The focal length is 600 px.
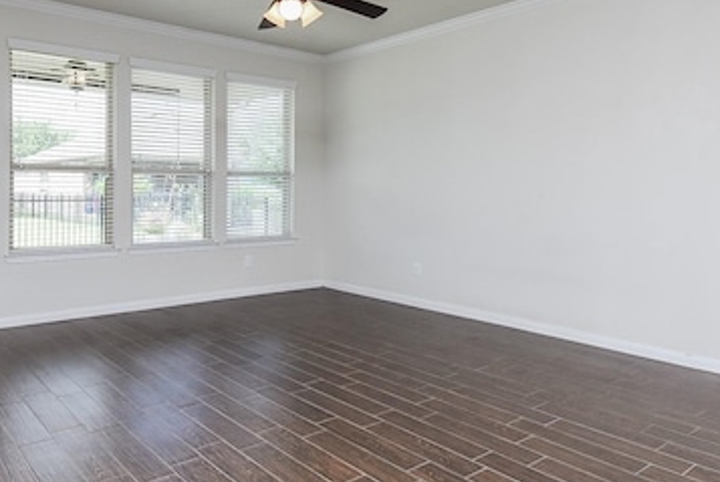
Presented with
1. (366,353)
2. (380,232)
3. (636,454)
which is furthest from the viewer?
(380,232)

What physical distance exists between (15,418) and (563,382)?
3.19 meters

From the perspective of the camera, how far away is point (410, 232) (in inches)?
247

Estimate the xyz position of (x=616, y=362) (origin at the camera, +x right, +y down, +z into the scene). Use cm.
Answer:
(177, 83, 448)

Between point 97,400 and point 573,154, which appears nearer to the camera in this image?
point 97,400

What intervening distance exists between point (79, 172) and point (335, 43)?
2974mm

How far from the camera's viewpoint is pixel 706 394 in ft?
12.7

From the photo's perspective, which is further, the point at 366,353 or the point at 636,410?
the point at 366,353

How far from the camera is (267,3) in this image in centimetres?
499

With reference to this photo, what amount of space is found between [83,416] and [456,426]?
6.34ft

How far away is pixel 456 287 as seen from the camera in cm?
590

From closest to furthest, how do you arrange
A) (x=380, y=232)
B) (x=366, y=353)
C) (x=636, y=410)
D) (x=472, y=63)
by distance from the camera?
(x=636, y=410) < (x=366, y=353) < (x=472, y=63) < (x=380, y=232)

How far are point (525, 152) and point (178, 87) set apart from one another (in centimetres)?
338

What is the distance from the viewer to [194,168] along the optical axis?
6082 millimetres

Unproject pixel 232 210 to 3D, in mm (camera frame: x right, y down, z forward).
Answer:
(-1392, -341, 6466)

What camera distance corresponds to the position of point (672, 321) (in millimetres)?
4495

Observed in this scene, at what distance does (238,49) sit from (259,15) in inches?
39.4

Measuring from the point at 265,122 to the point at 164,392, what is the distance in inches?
150

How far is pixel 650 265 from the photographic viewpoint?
180 inches

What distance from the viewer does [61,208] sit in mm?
5220

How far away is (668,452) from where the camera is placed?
303 centimetres

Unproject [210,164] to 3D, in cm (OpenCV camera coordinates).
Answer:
(-158, -81, 619)
